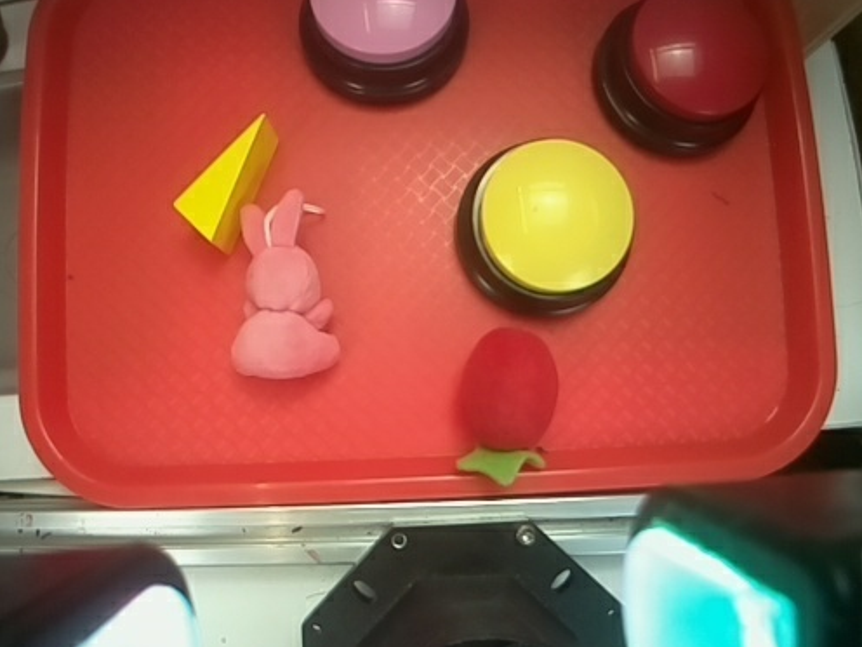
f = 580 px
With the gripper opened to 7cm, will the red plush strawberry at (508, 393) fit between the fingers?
Yes.
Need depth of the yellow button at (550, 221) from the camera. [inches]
It's 10.1in away.
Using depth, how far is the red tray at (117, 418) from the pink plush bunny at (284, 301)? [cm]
Approximately 11.0cm.
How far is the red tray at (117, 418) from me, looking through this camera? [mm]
I'd estimate 283mm.
